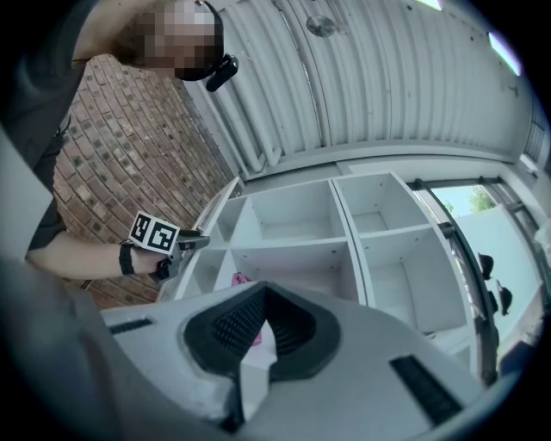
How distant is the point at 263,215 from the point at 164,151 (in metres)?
0.70

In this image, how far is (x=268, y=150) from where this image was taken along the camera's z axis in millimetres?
1016

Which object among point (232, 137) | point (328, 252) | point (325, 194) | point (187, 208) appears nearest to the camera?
point (328, 252)

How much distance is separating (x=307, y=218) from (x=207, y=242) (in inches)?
21.21

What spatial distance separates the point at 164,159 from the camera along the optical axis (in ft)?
1.93

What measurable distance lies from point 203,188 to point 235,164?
590mm

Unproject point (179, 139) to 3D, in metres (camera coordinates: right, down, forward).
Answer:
(-0.599, -0.529, 0.675)

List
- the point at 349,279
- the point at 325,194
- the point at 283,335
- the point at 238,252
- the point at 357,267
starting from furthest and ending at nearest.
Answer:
1. the point at 325,194
2. the point at 238,252
3. the point at 349,279
4. the point at 357,267
5. the point at 283,335

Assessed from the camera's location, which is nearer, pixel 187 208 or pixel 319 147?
pixel 187 208

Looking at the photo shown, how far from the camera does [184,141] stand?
71.5cm

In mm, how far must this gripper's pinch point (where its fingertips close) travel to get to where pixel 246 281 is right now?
407

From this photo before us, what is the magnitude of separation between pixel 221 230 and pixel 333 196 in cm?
68.5

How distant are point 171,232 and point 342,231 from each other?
462mm

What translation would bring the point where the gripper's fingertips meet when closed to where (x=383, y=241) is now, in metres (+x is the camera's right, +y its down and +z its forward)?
(0.337, 0.010, 0.202)

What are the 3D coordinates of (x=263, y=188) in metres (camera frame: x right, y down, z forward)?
(-0.079, -0.332, 1.329)

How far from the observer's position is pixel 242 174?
143.3 centimetres

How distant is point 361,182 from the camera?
0.49 meters

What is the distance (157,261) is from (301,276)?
1.641ft

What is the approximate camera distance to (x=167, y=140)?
1.945ft

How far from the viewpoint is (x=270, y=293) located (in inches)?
3.73

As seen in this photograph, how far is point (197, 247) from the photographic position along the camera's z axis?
317 millimetres

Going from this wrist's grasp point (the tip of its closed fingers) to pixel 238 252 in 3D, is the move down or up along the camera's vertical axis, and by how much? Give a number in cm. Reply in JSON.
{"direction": "down", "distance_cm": 6.6}

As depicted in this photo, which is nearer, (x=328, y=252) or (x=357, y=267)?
(x=357, y=267)

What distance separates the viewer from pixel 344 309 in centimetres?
6.1

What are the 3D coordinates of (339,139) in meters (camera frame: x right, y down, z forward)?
(0.751, -0.882, 1.186)

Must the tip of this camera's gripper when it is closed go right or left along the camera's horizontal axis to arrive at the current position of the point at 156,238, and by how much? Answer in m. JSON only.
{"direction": "left", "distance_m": 0.216}

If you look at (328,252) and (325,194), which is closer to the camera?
(328,252)
